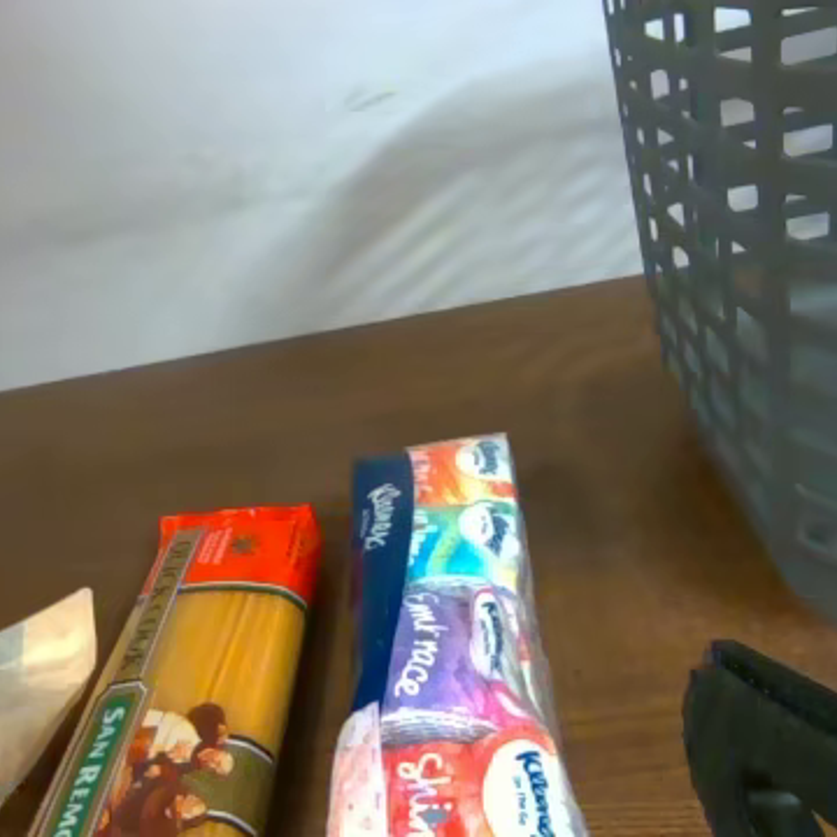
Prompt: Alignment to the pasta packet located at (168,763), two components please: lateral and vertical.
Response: Just 5 cm to the left and 15 cm down.

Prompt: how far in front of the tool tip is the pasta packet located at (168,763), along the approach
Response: Approx. 11 cm.

